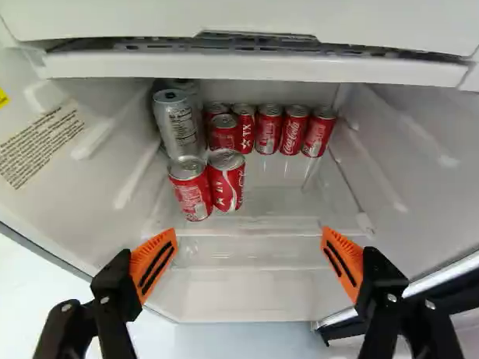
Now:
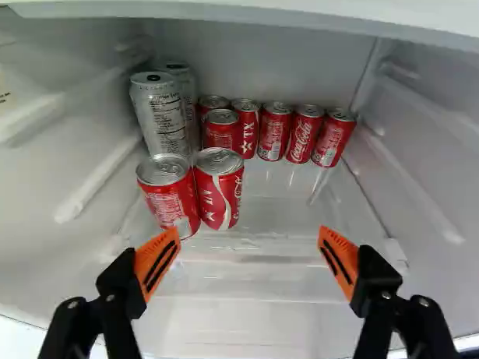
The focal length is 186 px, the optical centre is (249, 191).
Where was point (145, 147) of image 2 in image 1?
[164, 148]
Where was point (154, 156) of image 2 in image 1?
[178, 158]
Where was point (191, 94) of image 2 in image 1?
[198, 103]
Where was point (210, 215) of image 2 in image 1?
[221, 200]
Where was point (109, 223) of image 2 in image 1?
[144, 210]
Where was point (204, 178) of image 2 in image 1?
[216, 173]
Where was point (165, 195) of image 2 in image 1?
[188, 186]
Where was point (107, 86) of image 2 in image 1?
[137, 105]
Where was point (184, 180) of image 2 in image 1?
[201, 175]
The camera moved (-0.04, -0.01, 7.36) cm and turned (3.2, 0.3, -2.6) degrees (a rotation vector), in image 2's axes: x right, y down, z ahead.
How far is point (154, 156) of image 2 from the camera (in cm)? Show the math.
Same point in image 1: (178, 158)
Lens distortion: small
Corrected for the turn = (178, 158) rotated by (-3.2, -0.3, 2.6) degrees = (179, 165)
Disparity in x = 179 − 154 = 25 px
Pixels from centre = 179 − 249 = -70 px
Depth = (focal length × move right − pixels from centre × move ahead) / disparity = (186 × (-0.04) − (-70) × 7.36) / 25 = (-7.44 − (-515.2)) / 25 = 507.76 / 25 = 20.3 cm
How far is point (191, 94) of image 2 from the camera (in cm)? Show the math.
Same point in image 1: (198, 103)
Lens distortion: small
Corrected for the turn = (198, 103) rotated by (-3.2, -0.3, 2.6) degrees = (202, 113)
Disparity in y = 113 − 94 = 19 px
Pixels from centre = 113 − 191 = -78 px
Depth = (focal length × move down − pixels from centre × move ahead) / disparity = (186 × (-0.01) − (-78) × 7.36) / 19 = (-1.86 − (-574.08)) / 19 = 572.22 / 19 = 30.1 cm
